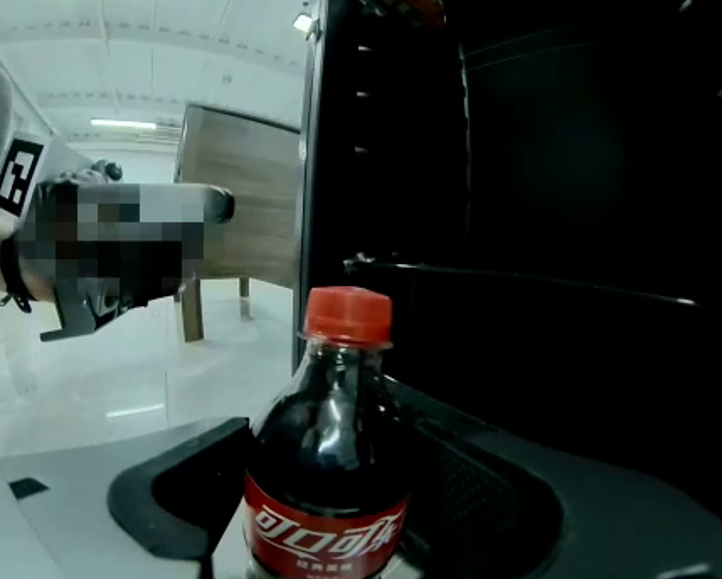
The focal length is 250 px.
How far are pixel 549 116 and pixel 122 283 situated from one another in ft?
1.819

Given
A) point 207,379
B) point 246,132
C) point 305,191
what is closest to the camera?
point 305,191

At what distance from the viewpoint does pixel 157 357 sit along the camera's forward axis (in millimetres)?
558

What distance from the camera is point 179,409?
0.373m

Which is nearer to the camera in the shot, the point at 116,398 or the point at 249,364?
the point at 116,398

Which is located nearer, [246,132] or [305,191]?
[305,191]

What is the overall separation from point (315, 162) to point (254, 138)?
692 millimetres

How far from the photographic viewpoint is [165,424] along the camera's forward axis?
1.070 ft

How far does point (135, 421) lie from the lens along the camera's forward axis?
31.0 cm

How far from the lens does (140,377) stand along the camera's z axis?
446mm

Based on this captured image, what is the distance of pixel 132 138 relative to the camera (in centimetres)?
308.6

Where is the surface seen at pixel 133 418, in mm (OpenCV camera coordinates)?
(-394, 226, 318)

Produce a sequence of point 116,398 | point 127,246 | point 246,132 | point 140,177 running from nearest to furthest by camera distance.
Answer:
point 127,246 → point 116,398 → point 246,132 → point 140,177

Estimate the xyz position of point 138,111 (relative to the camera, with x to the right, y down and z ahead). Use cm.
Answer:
(-333.2, -279.5, 263.4)

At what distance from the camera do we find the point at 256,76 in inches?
106.59

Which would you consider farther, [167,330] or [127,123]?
[127,123]

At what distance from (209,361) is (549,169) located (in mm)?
811

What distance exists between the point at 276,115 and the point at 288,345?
14.934 feet

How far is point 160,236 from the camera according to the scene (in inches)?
5.61

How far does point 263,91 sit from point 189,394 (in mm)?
4263

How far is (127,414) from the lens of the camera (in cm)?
31.9

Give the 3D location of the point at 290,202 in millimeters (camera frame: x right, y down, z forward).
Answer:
(-247, -309, 860)

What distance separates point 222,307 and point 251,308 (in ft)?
0.508
